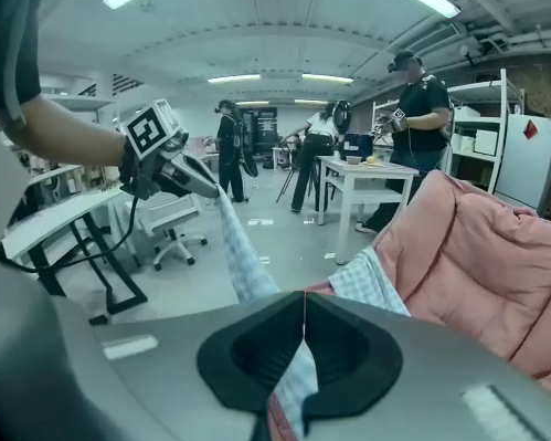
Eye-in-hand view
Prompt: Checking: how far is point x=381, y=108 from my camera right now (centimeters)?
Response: Approximately 269.0 cm.

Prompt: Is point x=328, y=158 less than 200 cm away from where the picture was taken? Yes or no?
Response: Yes.

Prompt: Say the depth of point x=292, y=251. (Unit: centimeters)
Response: Approximately 150.6 cm.

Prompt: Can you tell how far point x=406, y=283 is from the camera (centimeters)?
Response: Approximately 36.8 cm.

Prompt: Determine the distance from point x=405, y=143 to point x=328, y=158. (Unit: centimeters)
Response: Approximately 66.7 cm.

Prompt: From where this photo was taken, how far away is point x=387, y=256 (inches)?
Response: Approximately 14.9 in.

